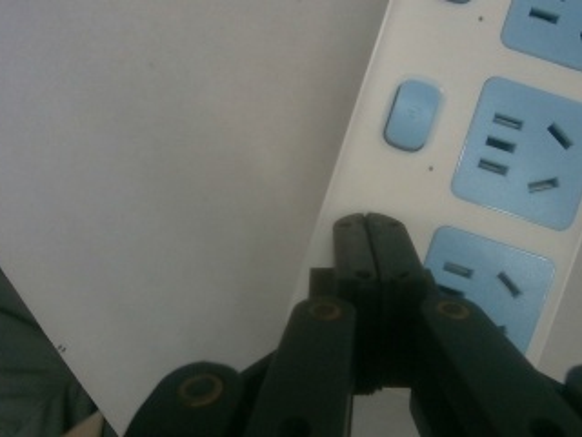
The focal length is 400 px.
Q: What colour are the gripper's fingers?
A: The gripper's fingers are black or dark grey.
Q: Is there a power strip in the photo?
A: Yes, there is.
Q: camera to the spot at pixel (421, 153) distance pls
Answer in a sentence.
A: The spot at pixel (421, 153) sits about 10.3 cm away.
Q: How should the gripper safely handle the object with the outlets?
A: Grip it by its outer casing and keep the metal parts of the gripper out of the slots.
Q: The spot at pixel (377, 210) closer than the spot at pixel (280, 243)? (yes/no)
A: yes
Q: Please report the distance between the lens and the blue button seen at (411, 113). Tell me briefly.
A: Maybe 10.2 cm.
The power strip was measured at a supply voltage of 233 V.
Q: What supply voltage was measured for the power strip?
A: 233 V
